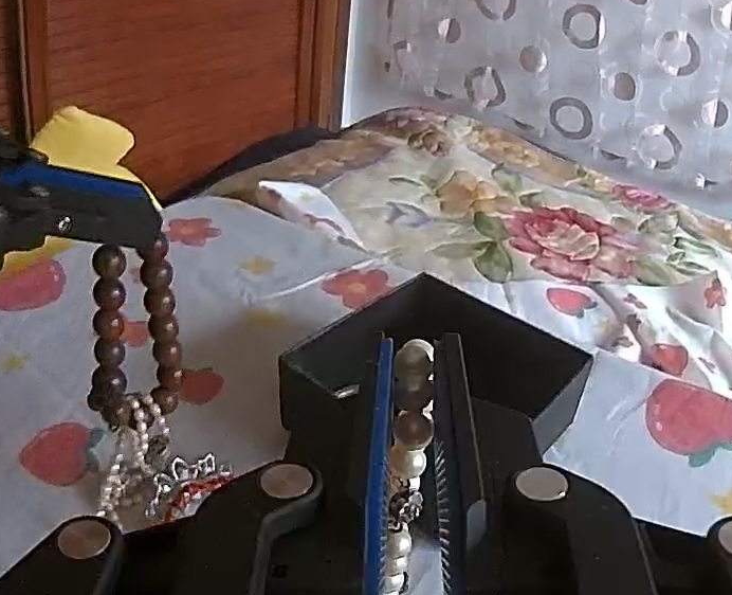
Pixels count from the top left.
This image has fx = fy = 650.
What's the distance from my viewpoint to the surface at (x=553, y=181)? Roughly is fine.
It's 139 centimetres away.

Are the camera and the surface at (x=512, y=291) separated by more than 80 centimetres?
Yes.

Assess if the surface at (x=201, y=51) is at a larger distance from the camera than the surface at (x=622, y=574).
Yes.

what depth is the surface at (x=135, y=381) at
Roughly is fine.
It's 40 centimetres away.

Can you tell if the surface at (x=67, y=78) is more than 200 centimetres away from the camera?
No.

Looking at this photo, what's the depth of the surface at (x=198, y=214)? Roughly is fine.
Maybe 60 centimetres.

